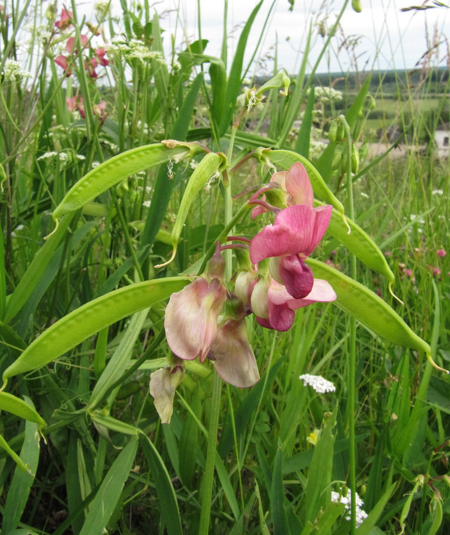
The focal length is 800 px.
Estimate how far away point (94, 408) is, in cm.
37.6
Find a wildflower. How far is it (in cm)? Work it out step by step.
Position in the image: (196, 312)
Opposite edges: (180, 357), (219, 243)
Apparent size = √((219 - 180)² + (357 - 243)²) = 120 px
Real size ≈ 4.3 cm
Depth = focal length · real size / apparent size = 800 · 4.3 / 120 = 28.7 cm
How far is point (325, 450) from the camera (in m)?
0.38
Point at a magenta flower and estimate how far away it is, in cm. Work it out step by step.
Position in the image: (291, 245)
Opposite edges: (280, 282), (304, 204)
Apparent size = √((304 - 280)² + (282 - 204)²) = 82 px
Real size ≈ 2.7 cm
Depth = focal length · real size / apparent size = 800 · 2.7 / 82 = 26.3 cm
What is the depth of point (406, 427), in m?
0.42
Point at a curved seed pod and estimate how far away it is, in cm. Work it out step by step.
Position in the image: (122, 172)
Opposite edges: (52, 214), (196, 143)
Apparent size = √((196 - 52)² + (214 - 143)²) = 161 px
Real size ≈ 5.8 cm
Depth = focal length · real size / apparent size = 800 · 5.8 / 161 = 28.8 cm
